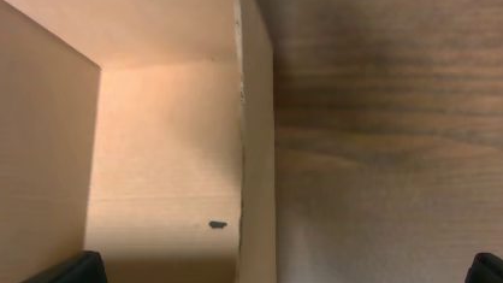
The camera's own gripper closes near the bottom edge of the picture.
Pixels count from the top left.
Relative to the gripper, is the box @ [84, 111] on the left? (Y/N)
Y.
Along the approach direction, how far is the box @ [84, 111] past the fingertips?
Approximately 179 millimeters.
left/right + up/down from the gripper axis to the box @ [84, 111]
137 millimeters to the left, then 31 millimeters down.
